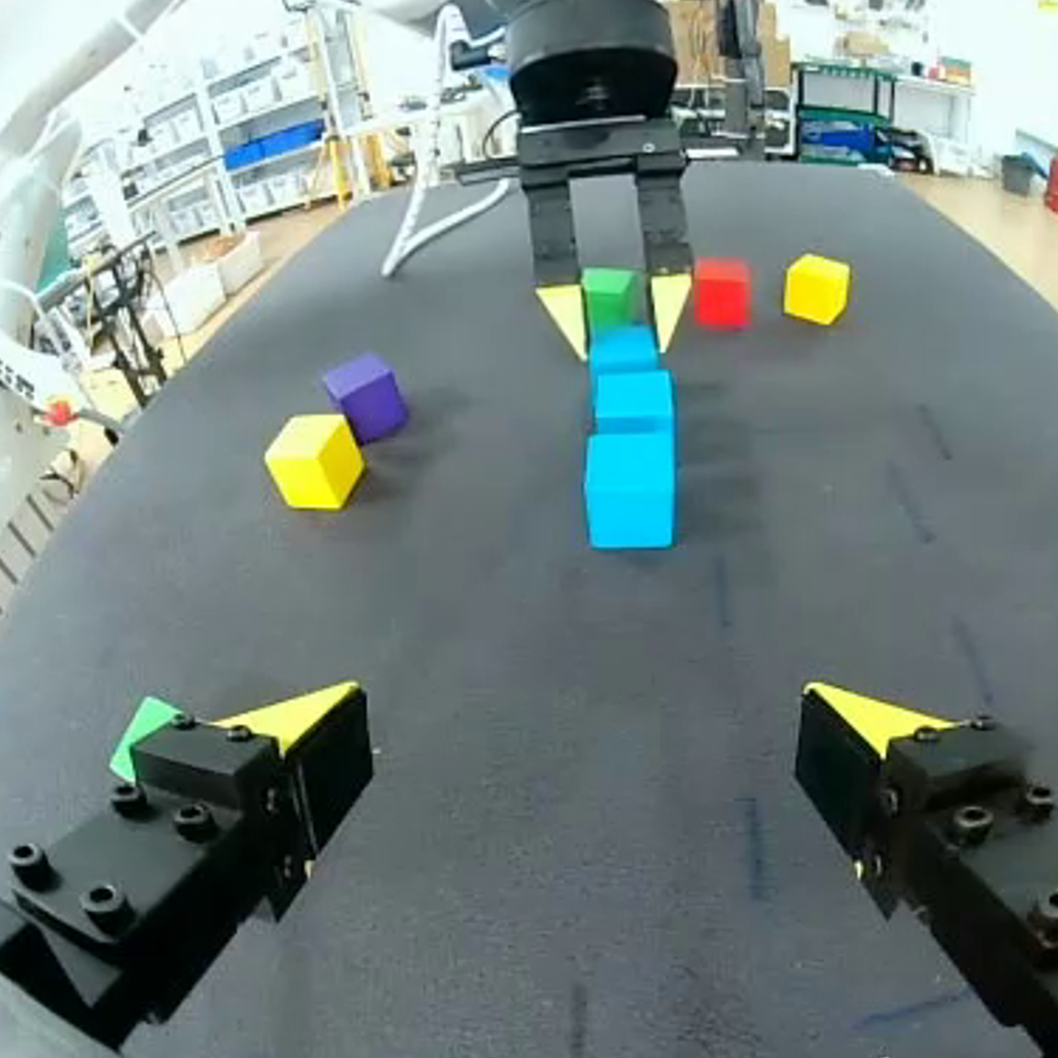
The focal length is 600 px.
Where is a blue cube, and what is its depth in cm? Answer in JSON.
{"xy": [627, 464], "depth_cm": 20.6}
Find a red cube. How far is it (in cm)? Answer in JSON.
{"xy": [720, 280], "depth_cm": 31.8}
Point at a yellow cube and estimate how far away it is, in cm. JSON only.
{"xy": [314, 461], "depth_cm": 22.6}
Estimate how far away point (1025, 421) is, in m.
0.25
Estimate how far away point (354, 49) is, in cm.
308.2
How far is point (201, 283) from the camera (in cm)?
236.0
